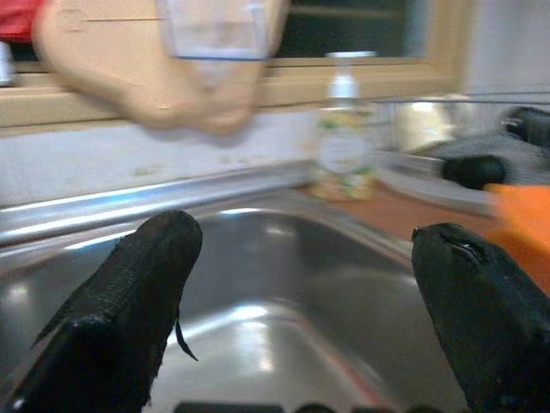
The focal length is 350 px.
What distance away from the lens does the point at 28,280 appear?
320 mm

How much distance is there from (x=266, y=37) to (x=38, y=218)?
1.127ft

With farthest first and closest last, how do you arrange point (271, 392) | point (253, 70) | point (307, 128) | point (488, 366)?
1. point (307, 128)
2. point (253, 70)
3. point (271, 392)
4. point (488, 366)

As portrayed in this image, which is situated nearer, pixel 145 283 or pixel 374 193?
pixel 145 283

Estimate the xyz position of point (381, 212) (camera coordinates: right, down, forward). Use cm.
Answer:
(12.5, 0.5, 41.9)

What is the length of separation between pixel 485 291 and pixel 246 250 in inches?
14.73

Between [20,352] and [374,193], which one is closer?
[20,352]

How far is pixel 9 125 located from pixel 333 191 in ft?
1.25

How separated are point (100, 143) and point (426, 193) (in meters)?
0.40

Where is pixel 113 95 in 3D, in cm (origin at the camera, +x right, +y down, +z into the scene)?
(-19.3, -13.2, 40.2)

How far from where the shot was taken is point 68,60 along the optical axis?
0.38 m

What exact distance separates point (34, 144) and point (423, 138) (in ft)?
1.65

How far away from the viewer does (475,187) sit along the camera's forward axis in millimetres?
392

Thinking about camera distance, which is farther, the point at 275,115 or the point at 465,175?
the point at 275,115

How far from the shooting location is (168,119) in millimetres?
430

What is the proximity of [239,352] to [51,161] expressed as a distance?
31.2cm

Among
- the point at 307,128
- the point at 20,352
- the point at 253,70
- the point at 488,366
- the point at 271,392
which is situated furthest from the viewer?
the point at 307,128

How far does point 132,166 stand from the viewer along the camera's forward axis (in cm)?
44.1

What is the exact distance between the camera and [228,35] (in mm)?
414

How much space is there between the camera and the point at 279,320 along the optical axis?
44.4cm

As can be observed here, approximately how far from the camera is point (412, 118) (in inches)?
20.06

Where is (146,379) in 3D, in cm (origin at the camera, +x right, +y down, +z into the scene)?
(-2.7, 3.4, 7.0)

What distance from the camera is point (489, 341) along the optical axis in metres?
0.07
